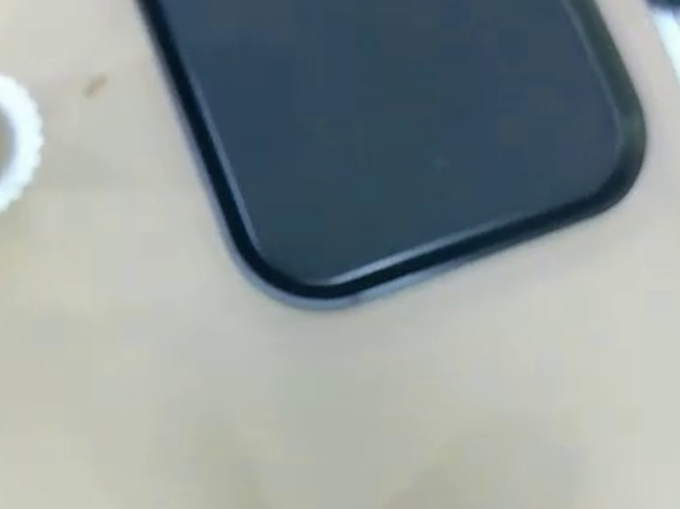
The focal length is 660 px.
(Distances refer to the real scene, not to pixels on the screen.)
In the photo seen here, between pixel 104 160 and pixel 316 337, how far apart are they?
0.167 metres

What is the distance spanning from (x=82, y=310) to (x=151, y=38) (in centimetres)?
16.9

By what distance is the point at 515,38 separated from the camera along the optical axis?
384 mm

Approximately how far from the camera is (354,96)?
0.382 metres

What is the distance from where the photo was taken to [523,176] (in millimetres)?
381

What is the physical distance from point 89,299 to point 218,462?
12.6cm

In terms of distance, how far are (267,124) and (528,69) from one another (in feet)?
0.528

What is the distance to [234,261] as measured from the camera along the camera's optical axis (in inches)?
14.46

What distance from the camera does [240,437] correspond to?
0.377 meters

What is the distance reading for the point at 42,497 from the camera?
0.374 meters

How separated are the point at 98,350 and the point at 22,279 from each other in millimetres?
67

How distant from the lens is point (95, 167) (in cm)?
38.1

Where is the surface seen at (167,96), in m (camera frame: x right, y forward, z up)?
(-0.101, 0.383, 0.097)

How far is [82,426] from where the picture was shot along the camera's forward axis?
376mm

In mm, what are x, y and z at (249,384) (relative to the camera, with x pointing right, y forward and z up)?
(-52, 378, -76)

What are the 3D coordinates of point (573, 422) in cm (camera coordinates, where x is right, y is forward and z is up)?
(14.5, 38.0, -9.9)

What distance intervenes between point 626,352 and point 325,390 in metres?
0.188

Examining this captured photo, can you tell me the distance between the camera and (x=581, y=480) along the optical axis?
379mm
